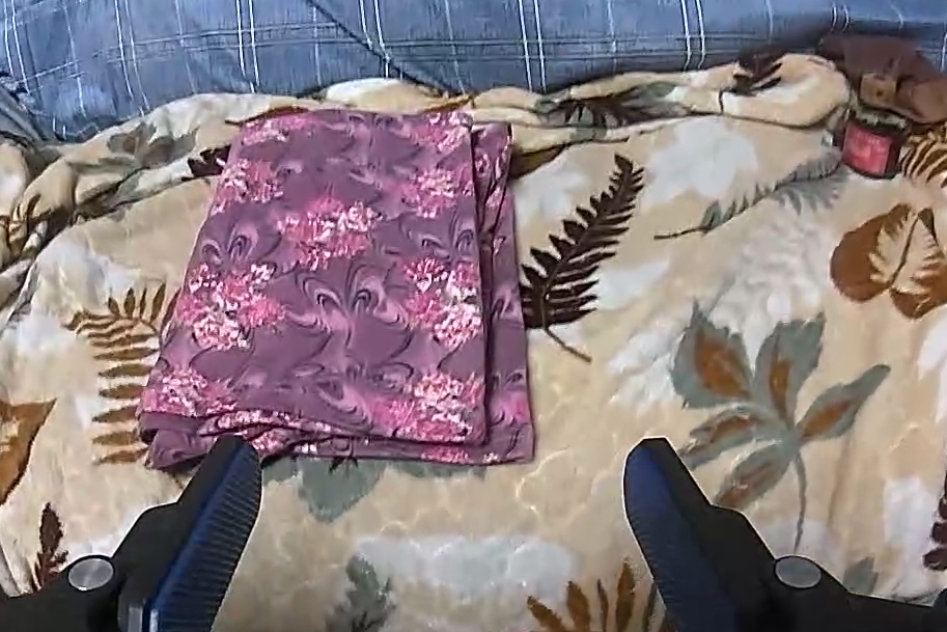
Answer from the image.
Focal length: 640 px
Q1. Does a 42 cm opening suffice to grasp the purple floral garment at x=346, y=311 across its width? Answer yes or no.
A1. Yes.

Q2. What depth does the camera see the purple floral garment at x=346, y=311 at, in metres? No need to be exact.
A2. 0.38 m.

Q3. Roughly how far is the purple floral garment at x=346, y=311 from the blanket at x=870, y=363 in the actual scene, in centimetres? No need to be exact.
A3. 34 cm.

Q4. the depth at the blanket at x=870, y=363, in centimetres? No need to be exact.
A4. 34 cm.

